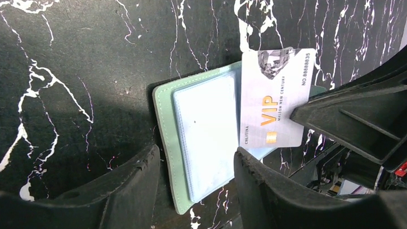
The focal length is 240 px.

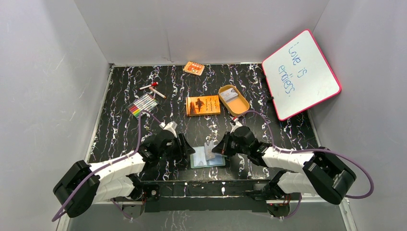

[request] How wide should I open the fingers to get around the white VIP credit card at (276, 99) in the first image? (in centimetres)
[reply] 5 cm
